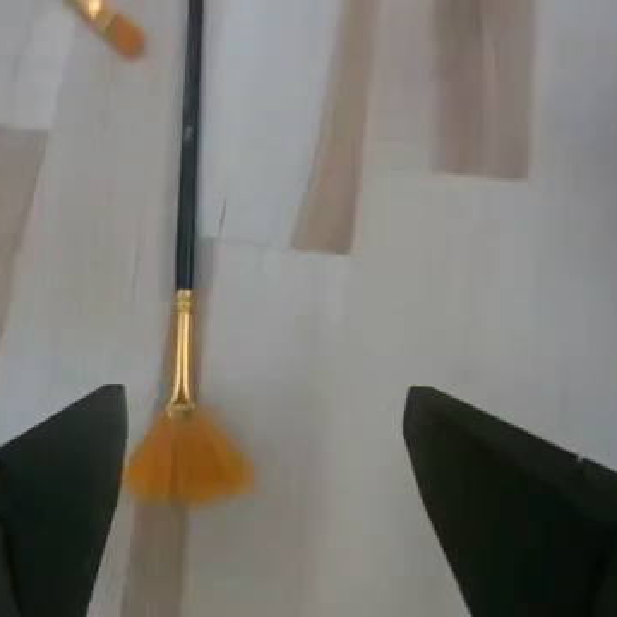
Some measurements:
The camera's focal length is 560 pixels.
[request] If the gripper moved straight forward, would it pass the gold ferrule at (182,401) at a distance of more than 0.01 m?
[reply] Yes.
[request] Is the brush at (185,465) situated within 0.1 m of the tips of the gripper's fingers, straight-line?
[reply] Yes.
